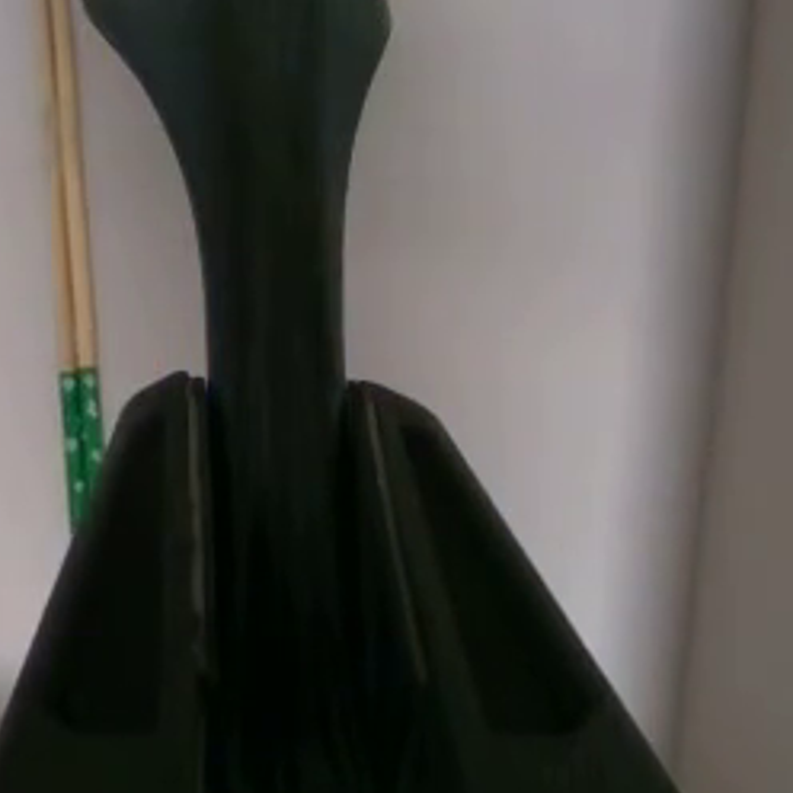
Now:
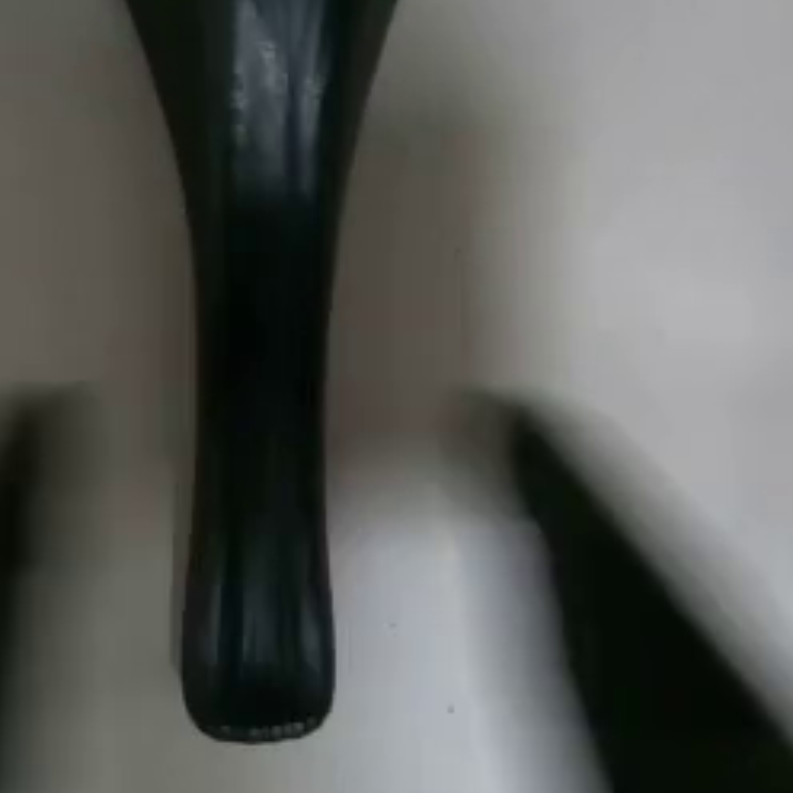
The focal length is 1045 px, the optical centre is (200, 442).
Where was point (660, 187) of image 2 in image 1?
[501, 220]
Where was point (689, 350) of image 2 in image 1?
[517, 284]
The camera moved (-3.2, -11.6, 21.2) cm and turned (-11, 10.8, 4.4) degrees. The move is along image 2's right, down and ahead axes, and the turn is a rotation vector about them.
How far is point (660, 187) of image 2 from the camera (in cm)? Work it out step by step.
In image 1: (501, 220)
Lens distortion: small
With the camera's turn undone = (501, 220) rotated by (11, -10.8, -4.4) degrees = (282, -6)
Parallax in x = 282 − 660 = -378 px
Pixels from centre = 282 − 200 = 82 px
Depth = (focal length × move right − pixels from centre × move ahead) / parallax = (1045 × (-3.2) − 82 × 21.2) / (-378) = (-3344 − 1738.4) / (-378) = -5082.4 / (-378) = 13.4 cm
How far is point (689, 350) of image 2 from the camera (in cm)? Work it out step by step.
In image 1: (517, 284)
Lens distortion: small
With the camera's turn undone = (517, 284) rotated by (11, -10.8, -4.4) degrees = (300, 63)
Parallax in x = 300 − 689 = -389 px
Pixels from centre = 300 − 200 = 100 px
Depth = (focal length × move right − pixels from centre × move ahead) / parallax = (1045 × (-3.2) − 100 × 21.2) / (-389) = (-3344 − 2120) / (-389) = -5464 / (-389) = 14.0 cm
